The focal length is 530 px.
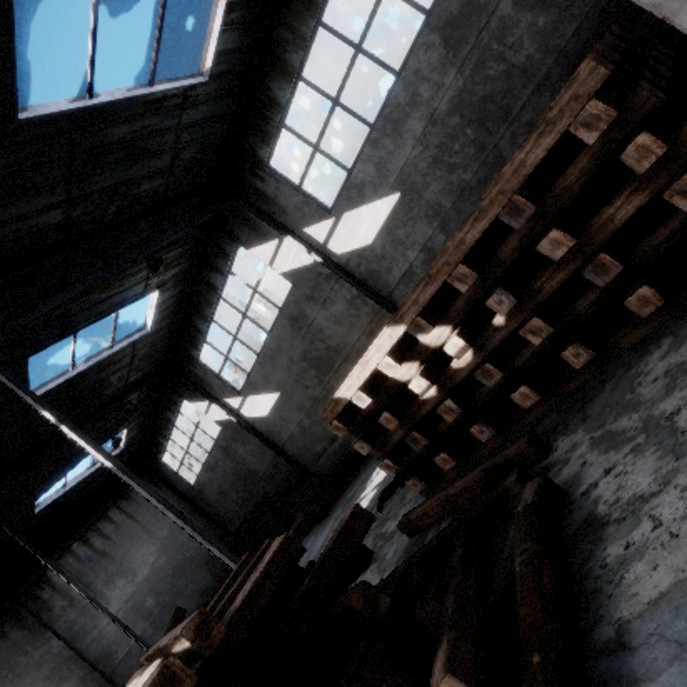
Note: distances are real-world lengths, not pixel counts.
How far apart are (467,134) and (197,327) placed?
34.4 ft

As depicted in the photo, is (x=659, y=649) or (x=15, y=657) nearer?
(x=659, y=649)

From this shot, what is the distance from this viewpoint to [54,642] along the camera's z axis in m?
18.6

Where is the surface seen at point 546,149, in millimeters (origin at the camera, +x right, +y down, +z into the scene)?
(1674, -1616, 5009)

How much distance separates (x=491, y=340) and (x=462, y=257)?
104 cm

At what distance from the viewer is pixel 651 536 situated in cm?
334

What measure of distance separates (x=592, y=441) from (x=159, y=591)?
21950 mm

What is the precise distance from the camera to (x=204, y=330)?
17.8 metres

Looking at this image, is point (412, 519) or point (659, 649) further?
point (412, 519)

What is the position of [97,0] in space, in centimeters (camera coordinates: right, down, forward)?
(-376, -513, 814)

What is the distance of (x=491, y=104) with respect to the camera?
10.9m

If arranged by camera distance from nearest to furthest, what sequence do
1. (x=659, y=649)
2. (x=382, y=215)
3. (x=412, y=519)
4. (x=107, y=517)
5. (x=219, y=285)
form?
(x=659, y=649) < (x=412, y=519) < (x=382, y=215) < (x=219, y=285) < (x=107, y=517)

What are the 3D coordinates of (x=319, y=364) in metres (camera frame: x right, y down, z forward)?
(-0.83, 0.71, 16.26)

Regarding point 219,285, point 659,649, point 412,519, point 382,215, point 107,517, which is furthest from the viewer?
point 107,517

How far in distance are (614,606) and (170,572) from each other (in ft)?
75.4

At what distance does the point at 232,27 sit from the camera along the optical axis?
432 inches

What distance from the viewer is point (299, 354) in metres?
16.4

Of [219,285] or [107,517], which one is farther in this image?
[107,517]

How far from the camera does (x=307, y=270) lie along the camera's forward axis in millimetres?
14666

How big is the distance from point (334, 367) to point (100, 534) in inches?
563

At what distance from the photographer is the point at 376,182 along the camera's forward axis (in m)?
12.6

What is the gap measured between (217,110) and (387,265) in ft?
17.4

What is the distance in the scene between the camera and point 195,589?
22.3 meters
